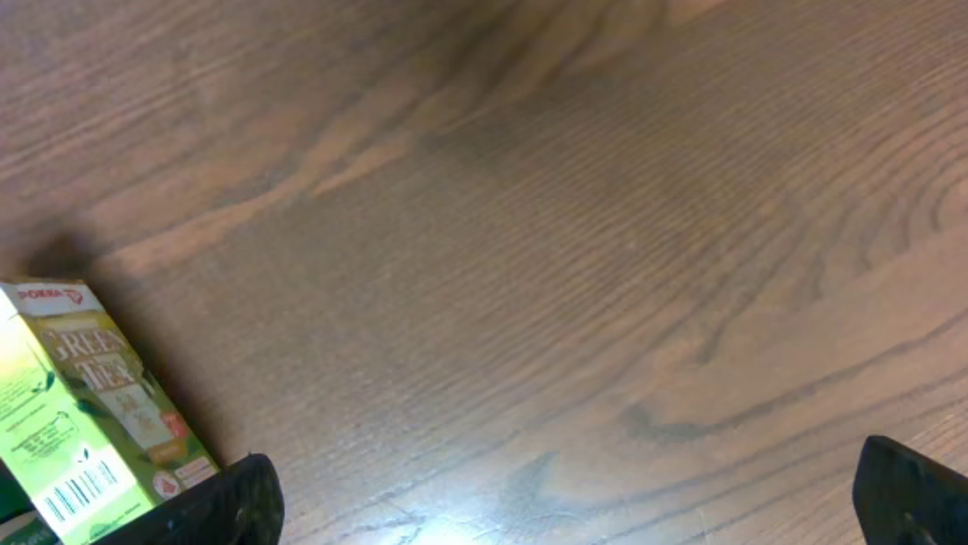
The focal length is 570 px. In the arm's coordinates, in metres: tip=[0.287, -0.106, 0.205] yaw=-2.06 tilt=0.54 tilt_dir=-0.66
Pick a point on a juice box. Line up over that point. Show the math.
Juice box: pixel (101, 450)
Spot straight below the gripper: (517, 392)
Offset right in the image ≈ -0.175 m
Offset up in the image ≈ -0.020 m
Image right, in the arm's axes = (cos(yaw), sin(yaw)) = (cos(-2.06), sin(-2.06)) = (-0.470, -0.883)
Image up, in the arm's axes = (-sin(yaw), cos(yaw)) = (0.883, -0.470)
Move = offset right * image right + offset up * image up = -0.175 * (-0.470, -0.883) + (-0.020) * (0.883, -0.470) = (0.065, 0.164) m
Goal = tip + move = (0.287, -0.106) + (0.065, 0.164) = (0.352, 0.058) m
Length of the move = sqrt(0.065^2 + 0.164^2) = 0.176 m
Lined up to begin with (within 0.02 m)? 0.176 >= 0.02, so no
